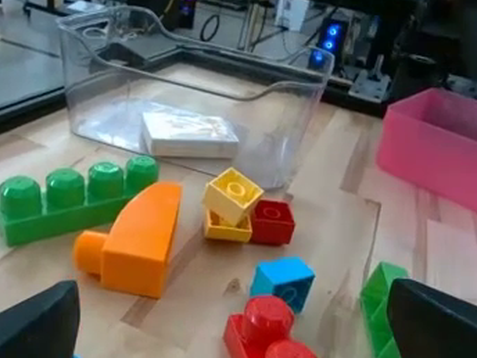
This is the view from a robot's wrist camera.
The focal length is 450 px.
[request] With a dark bar growing down from the image's top, would the green brick @ (377,330) stay uncovered longer than the small blue brick @ (284,276)? Answer in JSON.
[reply] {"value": "yes"}
[request] If the green brick @ (377,330) were pushed toward the right edge of the photo, would it get horizontally farther from the small blue brick @ (284,276)? Answer in JSON.
[reply] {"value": "yes"}
[request] Suppose the small blue brick @ (284,276) is rotated so it points at the green brick @ (377,330). Does it then point right or left in the camera's view? Answer in JSON.
[reply] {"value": "right"}
